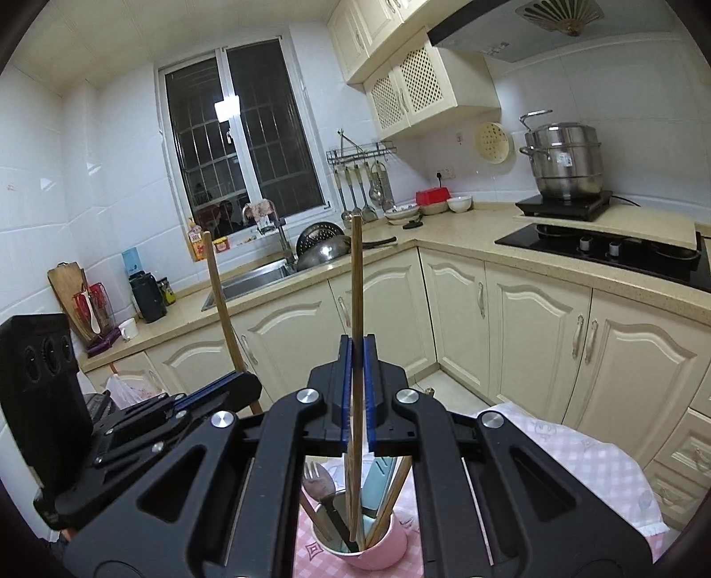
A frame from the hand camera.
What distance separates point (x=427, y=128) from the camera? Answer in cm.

approximately 141.1 cm

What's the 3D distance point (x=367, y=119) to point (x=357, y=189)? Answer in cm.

approximately 47.7 cm

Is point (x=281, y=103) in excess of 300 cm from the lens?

no

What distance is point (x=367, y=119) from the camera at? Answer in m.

approximately 1.572 m

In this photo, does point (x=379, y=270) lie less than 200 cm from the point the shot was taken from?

yes

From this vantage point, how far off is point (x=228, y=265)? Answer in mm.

approximately 1467 mm

